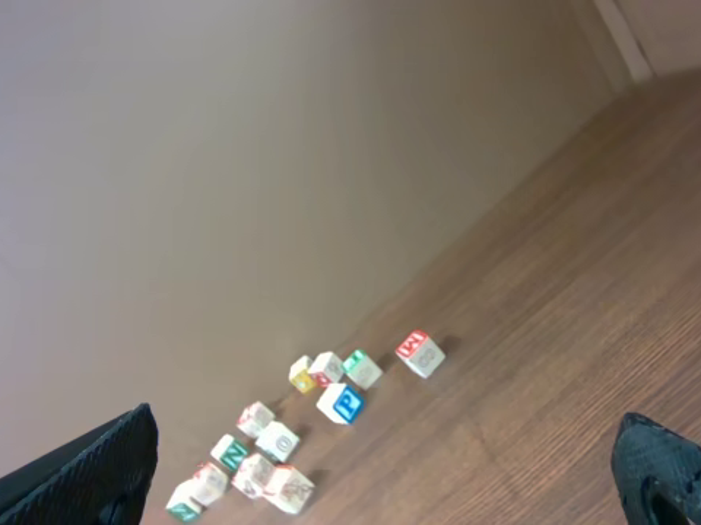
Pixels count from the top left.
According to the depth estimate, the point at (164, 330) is 604 millimetres from the camera.
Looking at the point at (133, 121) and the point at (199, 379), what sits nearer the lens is the point at (133, 121).
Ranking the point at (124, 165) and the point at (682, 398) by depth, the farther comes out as the point at (124, 165).
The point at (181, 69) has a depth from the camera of 541 millimetres.
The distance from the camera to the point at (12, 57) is 507 millimetres.
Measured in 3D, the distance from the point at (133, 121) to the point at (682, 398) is 569 millimetres.
